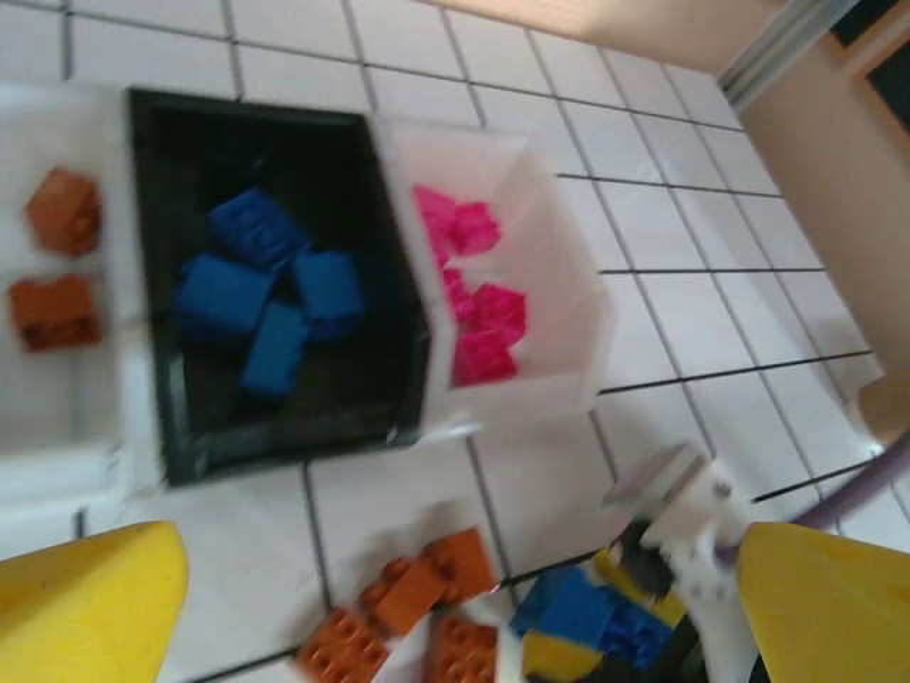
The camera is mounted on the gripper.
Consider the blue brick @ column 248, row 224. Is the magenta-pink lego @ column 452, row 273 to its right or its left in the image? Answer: Right
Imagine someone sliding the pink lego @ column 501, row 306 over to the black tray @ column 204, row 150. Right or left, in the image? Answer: Left
